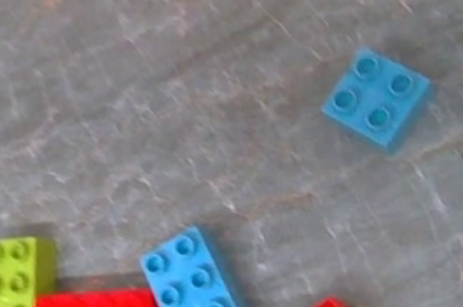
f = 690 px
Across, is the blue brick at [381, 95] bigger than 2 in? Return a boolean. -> False
